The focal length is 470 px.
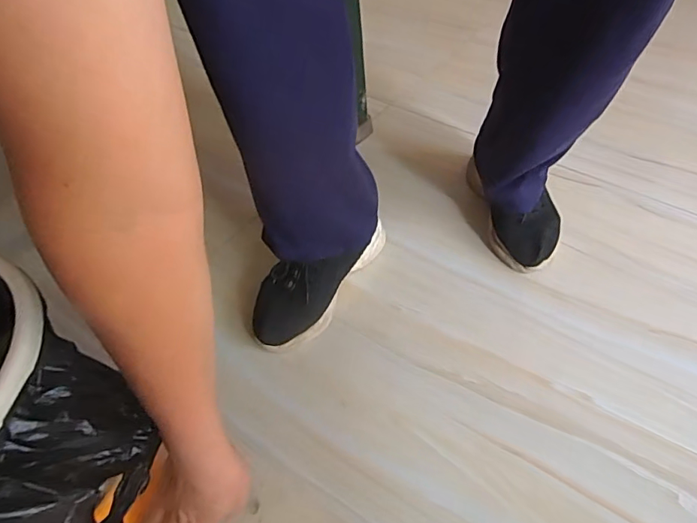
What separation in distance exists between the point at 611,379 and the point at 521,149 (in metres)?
0.283

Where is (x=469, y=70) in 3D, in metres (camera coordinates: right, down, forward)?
(0.398, -0.613, 1.539)

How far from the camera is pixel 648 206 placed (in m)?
0.770

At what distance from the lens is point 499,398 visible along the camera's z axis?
513mm

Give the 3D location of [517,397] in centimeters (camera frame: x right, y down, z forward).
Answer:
(19.5, 15.8, 51.3)

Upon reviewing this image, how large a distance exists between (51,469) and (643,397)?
55.1 cm

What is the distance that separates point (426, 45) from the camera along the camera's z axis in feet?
5.393

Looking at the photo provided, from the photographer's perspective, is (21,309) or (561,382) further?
(561,382)

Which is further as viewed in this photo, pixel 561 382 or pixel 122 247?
pixel 561 382

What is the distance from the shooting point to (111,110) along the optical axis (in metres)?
0.187

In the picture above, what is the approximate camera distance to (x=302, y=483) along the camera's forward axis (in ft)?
1.553

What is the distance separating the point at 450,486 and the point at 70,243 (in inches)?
15.96

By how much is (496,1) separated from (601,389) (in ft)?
4.860

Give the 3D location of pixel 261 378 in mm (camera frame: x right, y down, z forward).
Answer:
(-99, 138, 547)

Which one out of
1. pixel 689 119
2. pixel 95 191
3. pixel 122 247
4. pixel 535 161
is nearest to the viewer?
pixel 95 191

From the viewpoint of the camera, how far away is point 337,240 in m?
0.546

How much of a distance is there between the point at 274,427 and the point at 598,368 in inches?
15.03

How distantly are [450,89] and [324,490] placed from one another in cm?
140.4

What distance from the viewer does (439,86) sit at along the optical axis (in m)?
1.578

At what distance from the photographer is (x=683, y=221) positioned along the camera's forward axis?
0.711 metres

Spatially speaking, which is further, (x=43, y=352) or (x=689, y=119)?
(x=689, y=119)

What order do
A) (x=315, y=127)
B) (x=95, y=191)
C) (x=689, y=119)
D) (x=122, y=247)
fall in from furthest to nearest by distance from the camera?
1. (x=689, y=119)
2. (x=315, y=127)
3. (x=122, y=247)
4. (x=95, y=191)

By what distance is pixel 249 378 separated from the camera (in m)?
0.544
